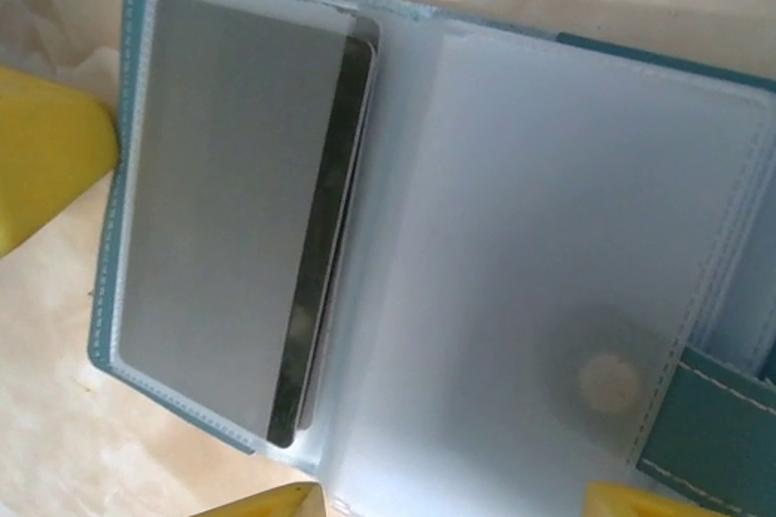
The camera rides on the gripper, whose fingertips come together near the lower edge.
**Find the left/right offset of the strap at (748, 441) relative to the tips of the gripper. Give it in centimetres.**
Roughly 4.4 cm to the right for the strap at (748, 441).

